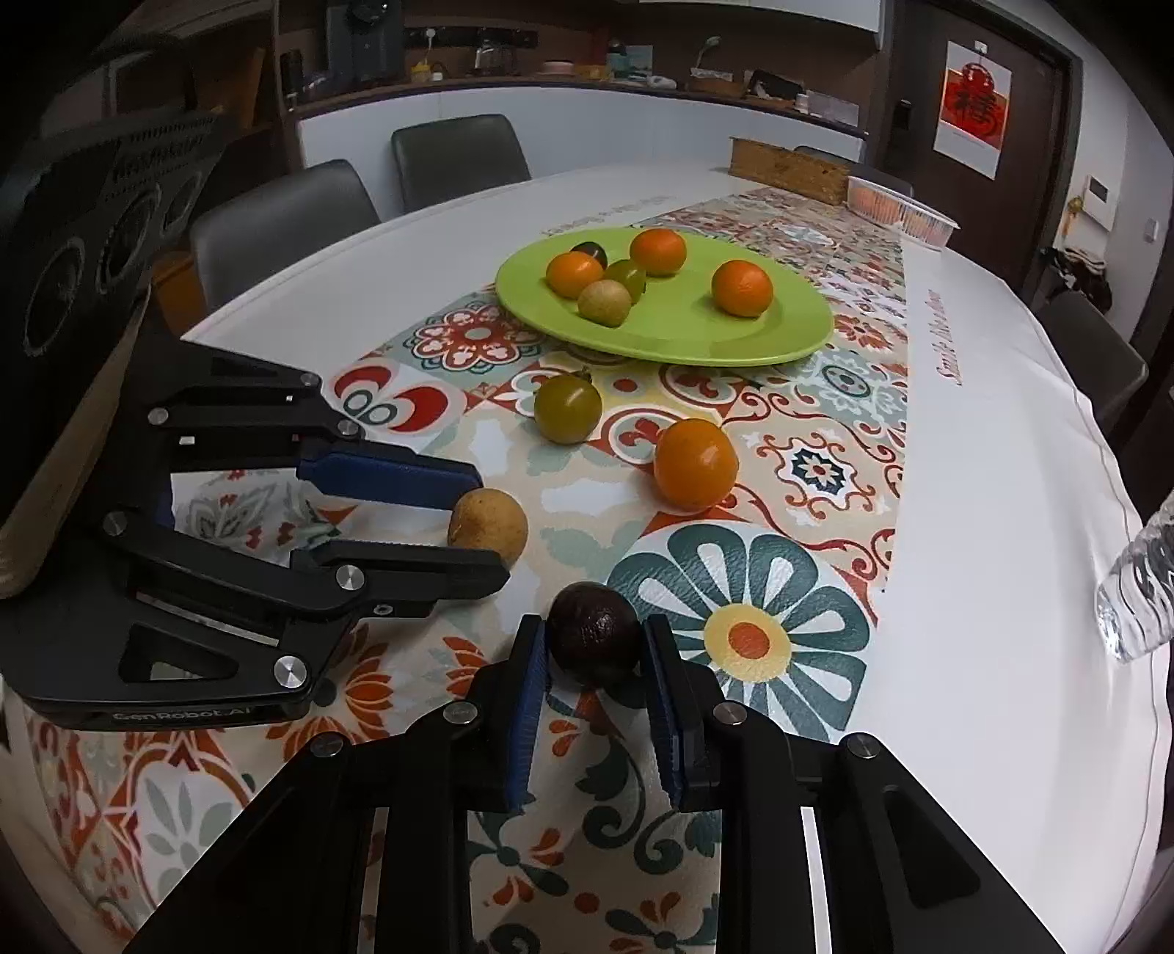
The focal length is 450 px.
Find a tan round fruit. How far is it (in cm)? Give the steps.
Location: (487, 525)
Edge pixels: (453, 509), (527, 539)
Size in pixels = √((527 − 453)² + (539 − 509)²) = 80 px
Actual size ≈ 2.4 cm
Depth = focal length × actual size / size in pixels = 450 × 2.4 / 80 = 13.5 cm
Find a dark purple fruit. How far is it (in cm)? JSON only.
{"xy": [594, 632], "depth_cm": 10.8}
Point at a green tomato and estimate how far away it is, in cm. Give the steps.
Location: (566, 408)
Edge pixels: (567, 373), (567, 445)
Size in pixels = 445 − 373 = 72 px
Actual size ≈ 2.9 cm
Depth = focal length × actual size / size in pixels = 450 × 2.9 / 72 = 18.1 cm
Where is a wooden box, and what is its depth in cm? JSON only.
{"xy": [789, 169], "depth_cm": 69.2}
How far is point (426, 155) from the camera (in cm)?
77.2
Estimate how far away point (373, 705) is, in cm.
11.6
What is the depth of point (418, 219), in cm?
45.8
